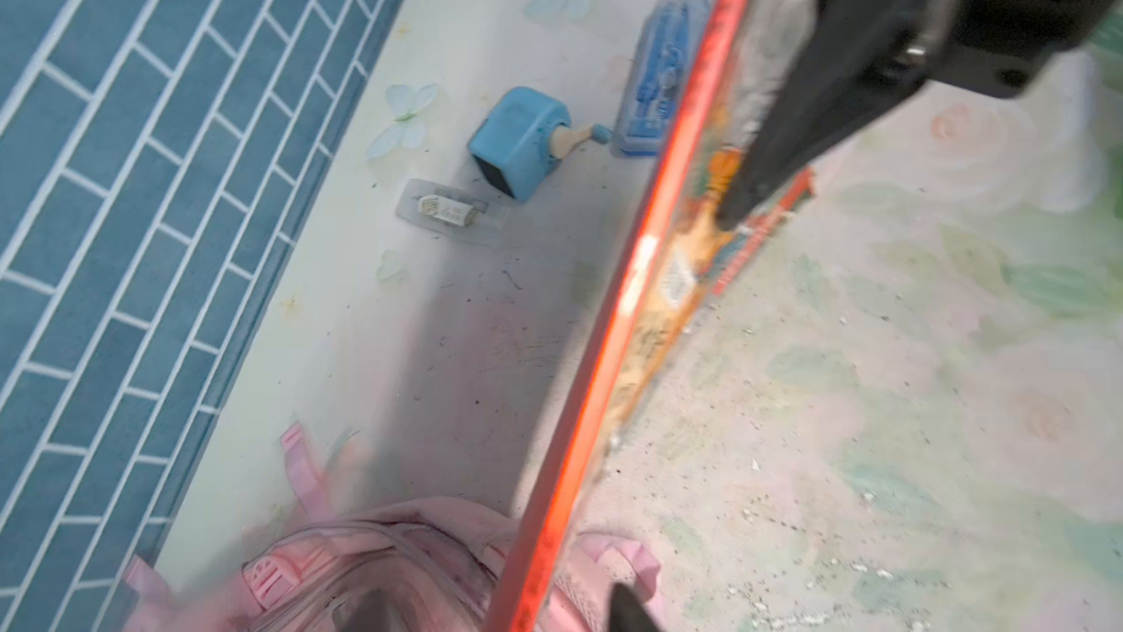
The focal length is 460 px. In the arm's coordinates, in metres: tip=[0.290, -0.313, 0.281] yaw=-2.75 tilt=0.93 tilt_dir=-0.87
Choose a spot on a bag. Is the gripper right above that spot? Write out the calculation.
Bag: pixel (352, 573)
Going straight down, the gripper lands at: (631, 561)
Offset right in the picture ≈ -0.202 m
Offset up in the picture ≈ -0.006 m
Picture right, in the arm's axes = (cos(yaw), sin(yaw)) = (cos(-2.75), sin(-2.75)) = (-0.924, -0.382)
Picture up, in the arm's axes = (-sin(yaw), cos(yaw)) = (0.382, -0.924)
Move = offset right * picture right + offset up * picture up = -0.202 * (-0.924, -0.382) + (-0.006) * (0.382, -0.924) = (0.184, 0.083) m
Goal = tip + move = (0.290, -0.313) + (0.184, 0.083) = (0.474, -0.230) m
Distance to move = sqrt(0.184^2 + 0.083^2) = 0.202 m
Lined up (within 0.02 m)? 0.202 >= 0.02, so no
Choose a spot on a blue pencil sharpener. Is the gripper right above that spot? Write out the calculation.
Blue pencil sharpener: pixel (516, 140)
Going straight down, the gripper lands at: (631, 561)
Offset right in the picture ≈ -0.056 m
Offset up in the picture ≈ 0.321 m
Picture right, in the arm's axes = (cos(yaw), sin(yaw)) = (cos(-2.75), sin(-2.75)) = (-0.924, -0.382)
Picture up, in the arm's axes = (-sin(yaw), cos(yaw)) = (0.382, -0.924)
Move = offset right * picture right + offset up * picture up = -0.056 * (-0.924, -0.382) + 0.321 * (0.382, -0.924) = (0.174, -0.275) m
Goal = tip + move = (0.290, -0.313) + (0.174, -0.275) = (0.464, -0.588) m
Distance to move = sqrt(0.174^2 + (-0.275)^2) = 0.325 m
Lined up (within 0.02 m)? 0.325 >= 0.02, so no
